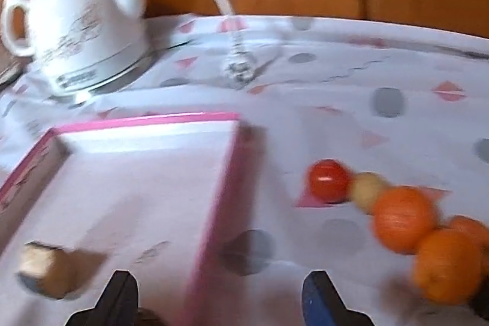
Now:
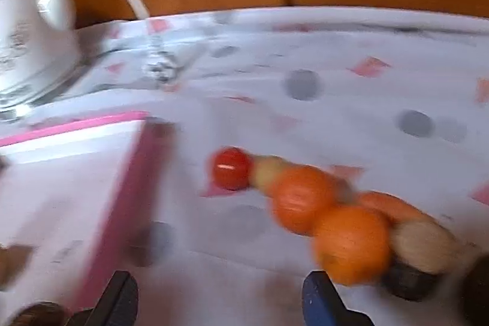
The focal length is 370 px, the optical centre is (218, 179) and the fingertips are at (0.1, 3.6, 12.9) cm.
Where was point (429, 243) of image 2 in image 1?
out of view
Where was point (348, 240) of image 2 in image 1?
[446, 262]
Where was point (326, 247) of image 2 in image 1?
[425, 267]
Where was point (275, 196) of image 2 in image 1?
[375, 213]
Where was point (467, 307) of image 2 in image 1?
out of view
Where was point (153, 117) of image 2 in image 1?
[245, 119]
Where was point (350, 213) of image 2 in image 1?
[448, 235]
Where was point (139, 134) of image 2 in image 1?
[235, 136]
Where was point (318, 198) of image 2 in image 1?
[419, 218]
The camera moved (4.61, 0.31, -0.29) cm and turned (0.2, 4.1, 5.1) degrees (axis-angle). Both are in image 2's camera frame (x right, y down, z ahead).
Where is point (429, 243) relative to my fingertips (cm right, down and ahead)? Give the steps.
In image 1: out of view, so can't triangulate
Depth by eye ≈ 15.8 cm
Right of the camera ≈ 10.3 cm
Down from the camera ≈ 3.1 cm
Offset = (right, down, depth) - fingertips = (10.3, 3.1, 15.8) - (0.1, 3.6, 12.9) = (10.2, -0.5, 2.9) cm
Between the fingers? no
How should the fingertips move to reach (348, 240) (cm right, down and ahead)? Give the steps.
In image 1: (446, 262)
Lens distortion: too large to triangulate
Depth by eye ≈ 16.4 cm
Right of the camera ≈ 6.1 cm
Down from the camera ≈ 2.9 cm
Offset = (right, down, depth) - fingertips = (6.1, 2.9, 16.4) - (0.1, 3.6, 12.9) = (6.0, -0.7, 3.5) cm
Between the fingers? no
